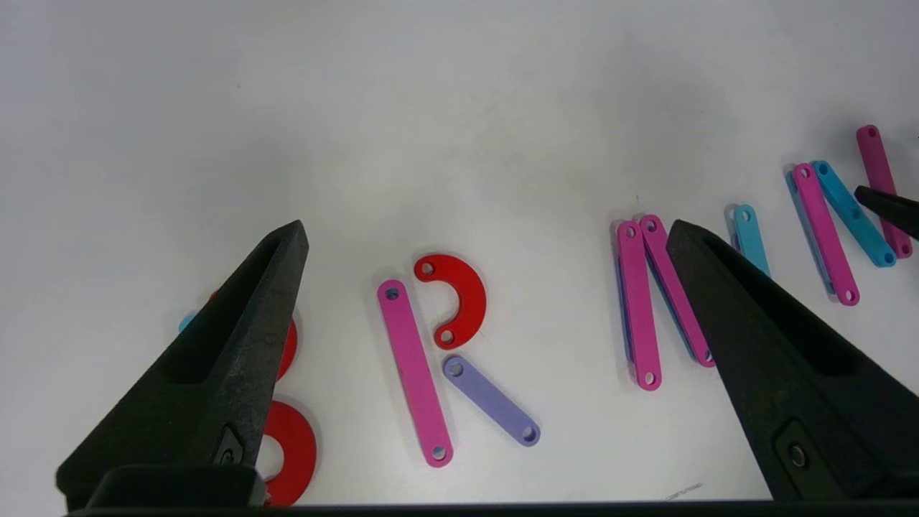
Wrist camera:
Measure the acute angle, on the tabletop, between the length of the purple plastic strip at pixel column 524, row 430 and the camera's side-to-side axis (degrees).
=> 41°
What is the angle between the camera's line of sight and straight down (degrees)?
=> 14°
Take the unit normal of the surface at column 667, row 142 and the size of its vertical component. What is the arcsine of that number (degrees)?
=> 90°
